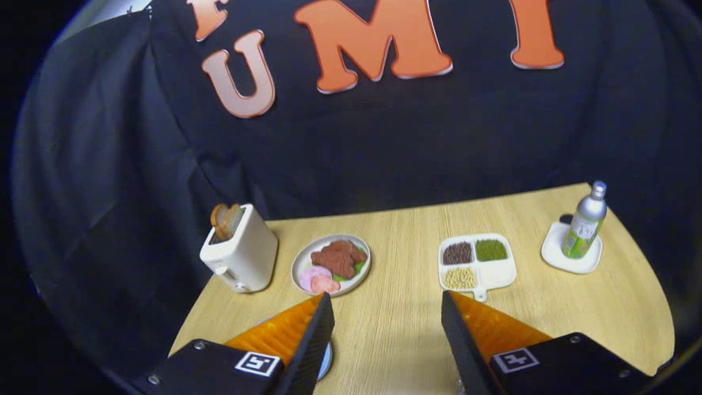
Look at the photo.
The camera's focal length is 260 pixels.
I want to know how far the wooden table @ x=388, y=370 is from the camera. No need to be exact.
13 inches
How far is the silver bottle @ x=585, y=222 from where the picture was taken? No need to be exact.
12 inches
Point x=211, y=93 is how far from the camera? No need to be exact.
30 inches
How much extra depth does the white toaster @ x=239, y=250 have over the white coaster @ x=556, y=252? No need to be exact.
5 inches
